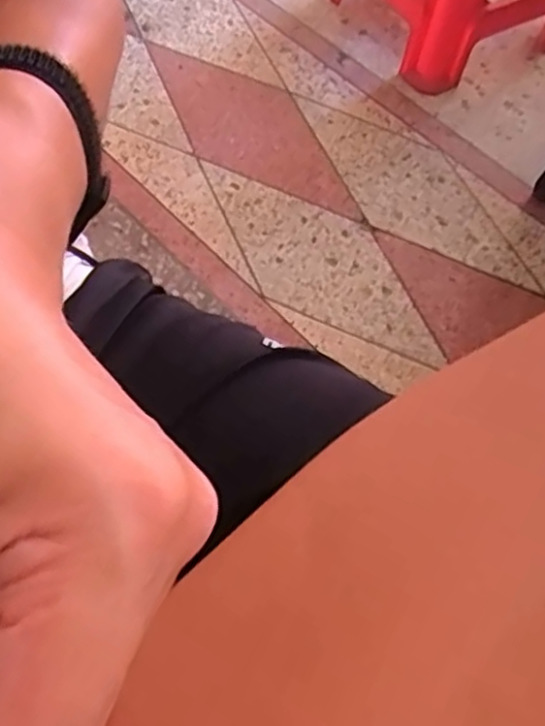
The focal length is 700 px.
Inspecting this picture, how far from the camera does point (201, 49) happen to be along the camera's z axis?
131.9 centimetres

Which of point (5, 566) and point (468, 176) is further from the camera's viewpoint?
point (468, 176)

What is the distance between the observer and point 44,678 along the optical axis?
0.115 metres

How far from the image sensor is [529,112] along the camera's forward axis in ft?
4.118

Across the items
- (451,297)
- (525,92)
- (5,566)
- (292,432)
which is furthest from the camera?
(525,92)

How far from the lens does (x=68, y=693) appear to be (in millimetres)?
116

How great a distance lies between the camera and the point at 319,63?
1.282m

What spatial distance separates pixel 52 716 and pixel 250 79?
130.7 centimetres

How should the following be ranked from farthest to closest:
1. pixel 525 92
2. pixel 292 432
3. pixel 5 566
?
pixel 525 92 > pixel 292 432 > pixel 5 566

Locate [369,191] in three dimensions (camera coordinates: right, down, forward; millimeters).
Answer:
(168, -297, 1195)

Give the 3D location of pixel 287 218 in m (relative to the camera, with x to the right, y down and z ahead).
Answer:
(0.026, -0.245, 1.170)

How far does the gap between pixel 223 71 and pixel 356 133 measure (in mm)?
288

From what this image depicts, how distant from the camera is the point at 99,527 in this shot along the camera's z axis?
4.78 inches

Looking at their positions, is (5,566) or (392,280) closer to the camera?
(5,566)

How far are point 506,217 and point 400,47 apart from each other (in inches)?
16.17

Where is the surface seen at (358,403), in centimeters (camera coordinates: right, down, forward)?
(4.7, 2.1, 39.7)

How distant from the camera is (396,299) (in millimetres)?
1126

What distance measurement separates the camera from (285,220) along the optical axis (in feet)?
3.847

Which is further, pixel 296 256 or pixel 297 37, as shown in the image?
pixel 297 37

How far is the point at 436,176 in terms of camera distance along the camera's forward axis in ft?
3.929

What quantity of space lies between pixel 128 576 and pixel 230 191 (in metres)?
1.132

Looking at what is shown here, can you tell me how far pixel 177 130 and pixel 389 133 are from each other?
0.386 metres
